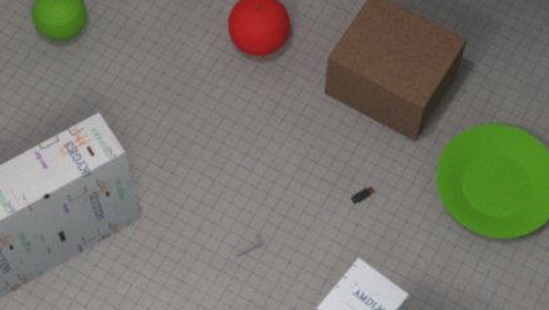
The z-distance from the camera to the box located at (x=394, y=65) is 1.52 m.
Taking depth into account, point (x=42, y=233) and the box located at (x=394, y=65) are 0.47 m apart.
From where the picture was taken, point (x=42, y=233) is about 1.41 m away.
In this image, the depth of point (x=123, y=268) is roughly 1.50 m.
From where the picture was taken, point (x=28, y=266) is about 1.46 m away.
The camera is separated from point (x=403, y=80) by 1.52 m.
